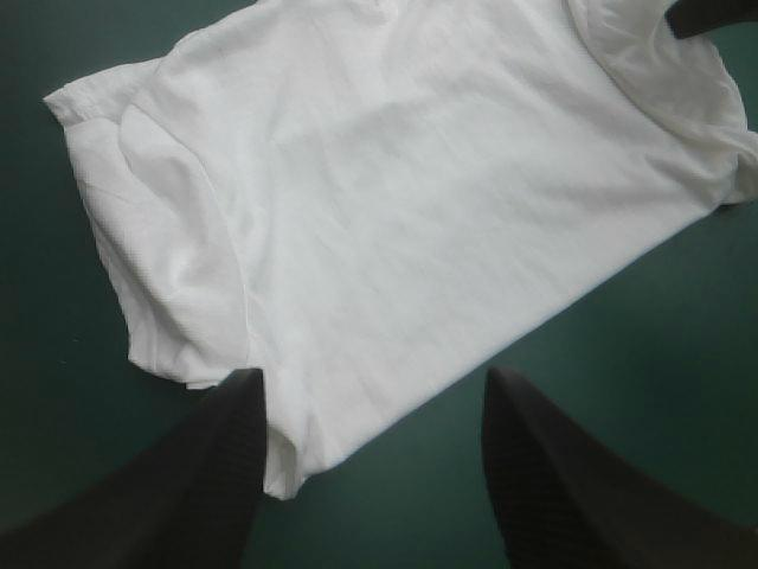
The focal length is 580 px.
Query: How far do the fingertips need to slide left or right to match up with the creased T-shirt seen at (344, 196), in cm?
Result: left by 1.9 centimetres
Query: How far forward is the creased T-shirt seen at (344, 196), measured from the fingertips along where the gripper points?
A) 101.0 centimetres B) 27.2 centimetres C) 42.2 centimetres D) 65.2 centimetres
Result: B
